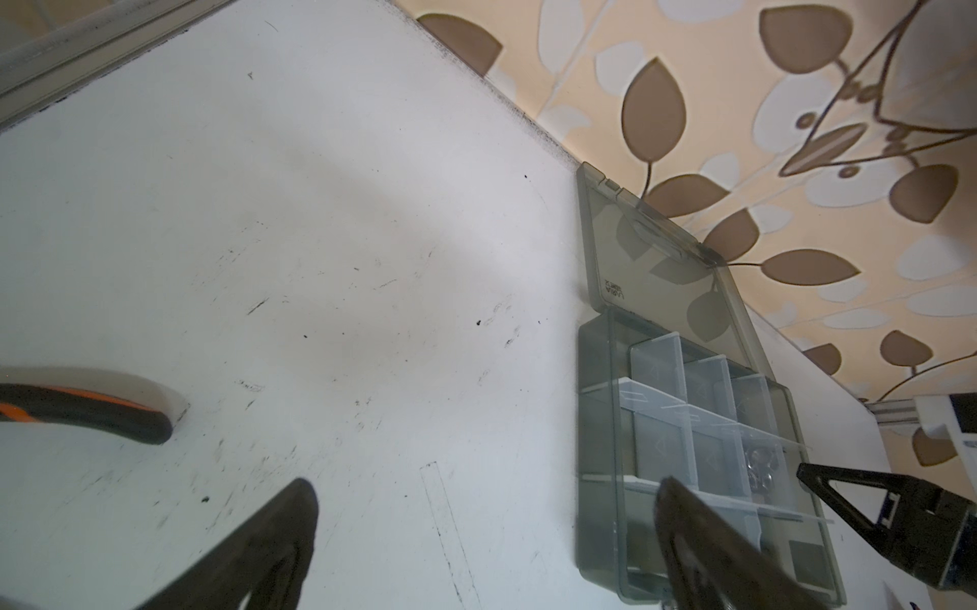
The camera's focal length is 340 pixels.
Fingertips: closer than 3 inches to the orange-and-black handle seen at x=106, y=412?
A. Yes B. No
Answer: B. No
